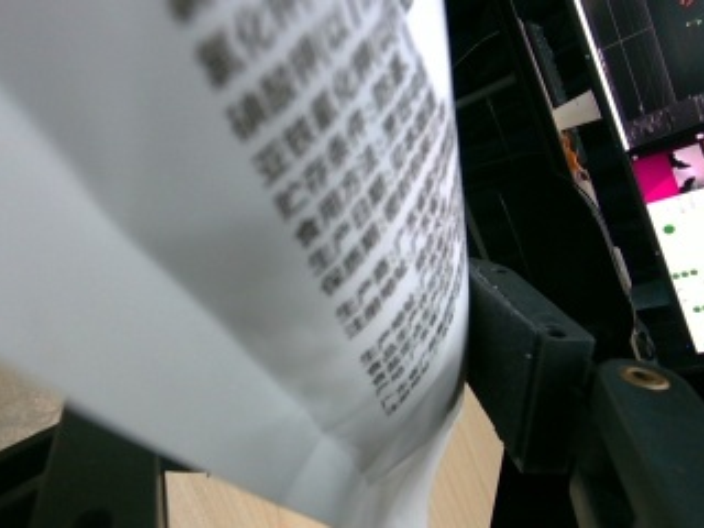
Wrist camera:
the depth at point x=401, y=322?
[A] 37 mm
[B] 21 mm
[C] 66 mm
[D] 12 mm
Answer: [C]
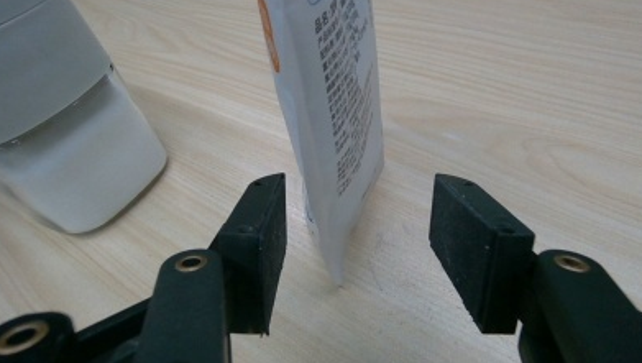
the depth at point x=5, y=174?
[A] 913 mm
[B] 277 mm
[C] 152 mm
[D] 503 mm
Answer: [C]
